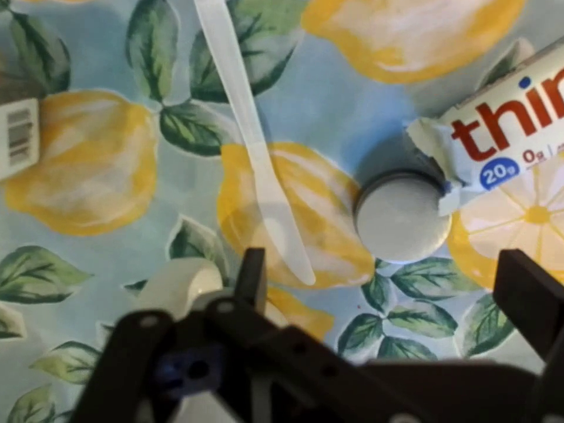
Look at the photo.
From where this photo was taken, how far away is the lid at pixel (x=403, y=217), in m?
0.193 meters

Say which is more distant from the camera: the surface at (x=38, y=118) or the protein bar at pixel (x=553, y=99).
the surface at (x=38, y=118)

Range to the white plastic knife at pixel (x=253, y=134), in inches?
7.6 inches

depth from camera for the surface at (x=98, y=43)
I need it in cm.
18.5 centimeters

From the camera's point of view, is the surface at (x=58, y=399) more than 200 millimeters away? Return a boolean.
true

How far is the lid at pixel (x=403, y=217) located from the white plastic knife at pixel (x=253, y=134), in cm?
7.7 centimeters

